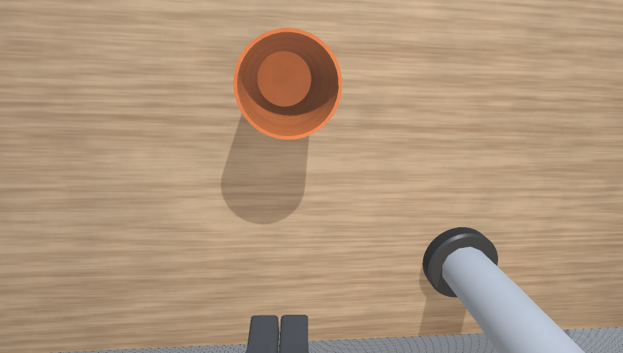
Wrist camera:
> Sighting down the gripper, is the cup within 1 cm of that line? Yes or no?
No.
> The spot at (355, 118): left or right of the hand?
right
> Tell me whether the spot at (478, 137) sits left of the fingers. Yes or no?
No.
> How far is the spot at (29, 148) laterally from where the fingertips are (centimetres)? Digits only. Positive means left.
27.3
